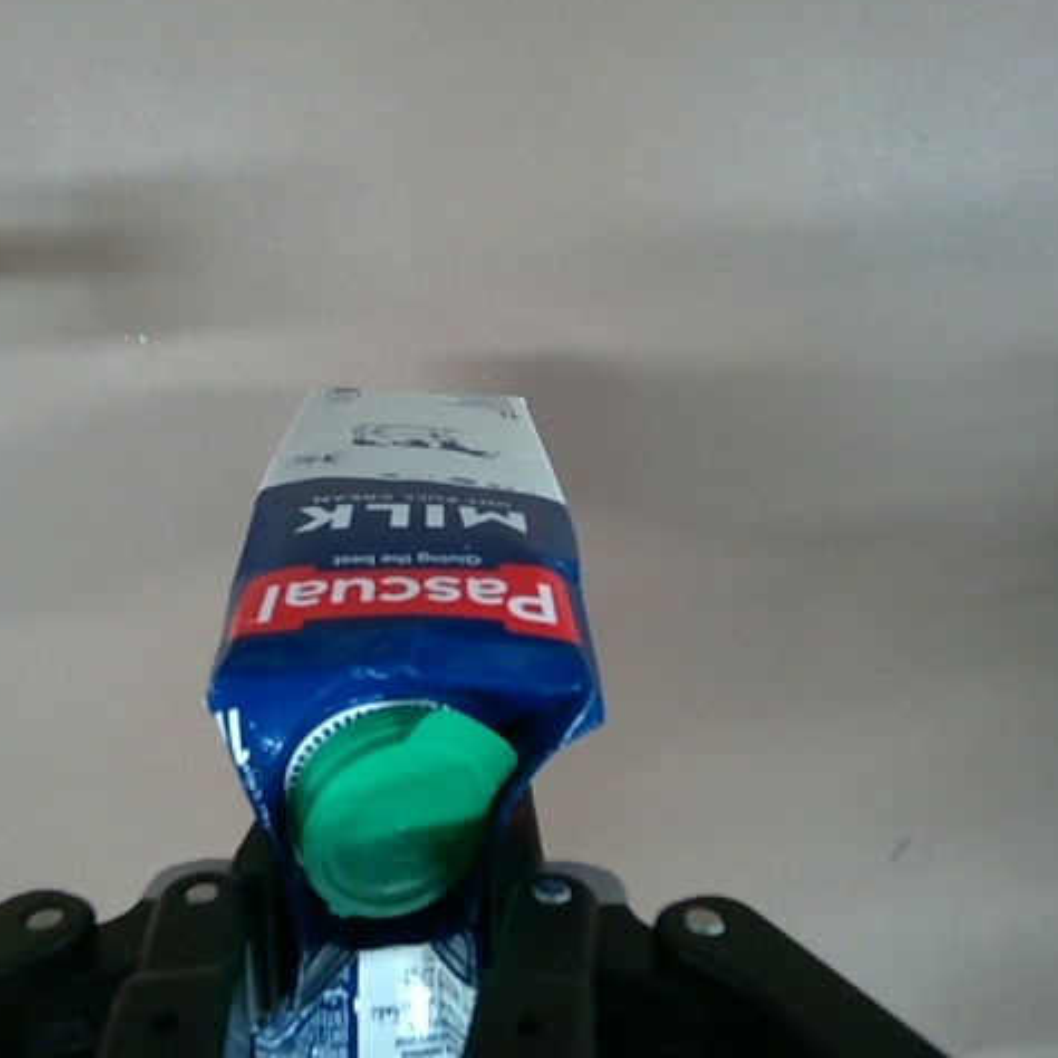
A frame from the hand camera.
The real-world width of the cap at pixel x=389, y=802 is close to 0.027m.
